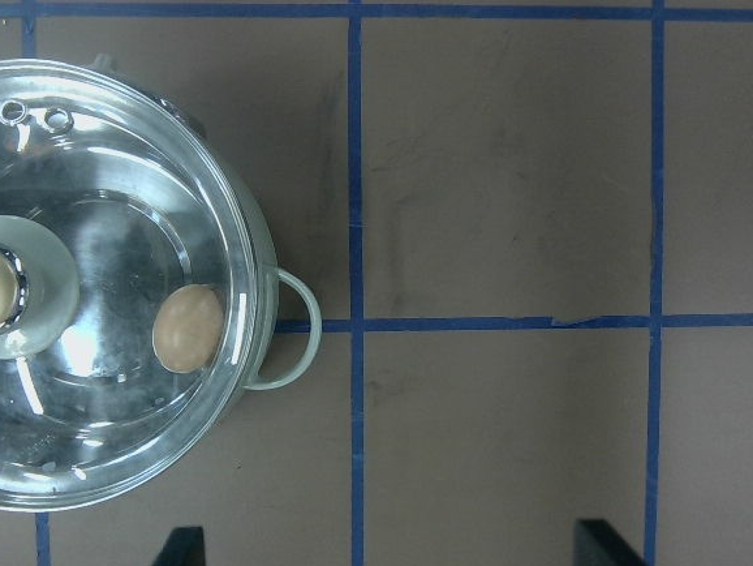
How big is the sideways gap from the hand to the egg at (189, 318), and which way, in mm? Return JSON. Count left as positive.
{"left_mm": 105}
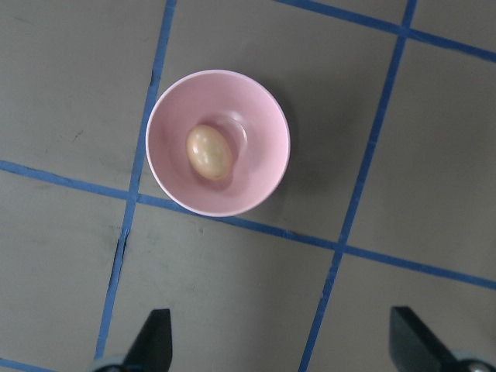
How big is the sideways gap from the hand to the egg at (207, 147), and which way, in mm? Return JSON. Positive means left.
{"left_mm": 56}
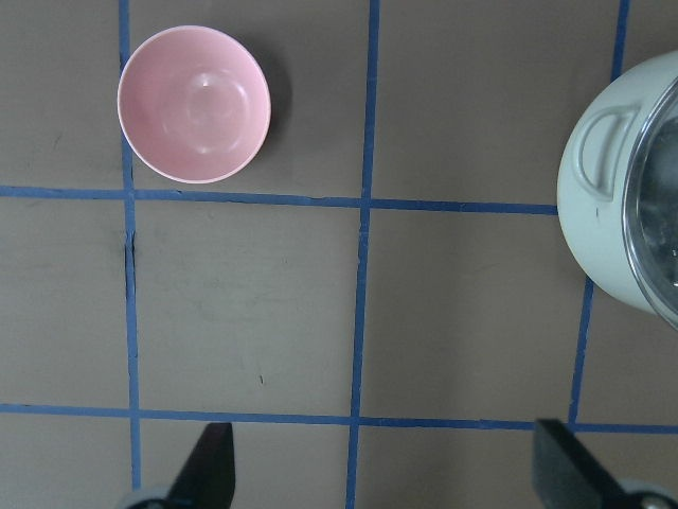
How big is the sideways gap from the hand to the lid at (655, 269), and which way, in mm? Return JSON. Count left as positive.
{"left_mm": -237}
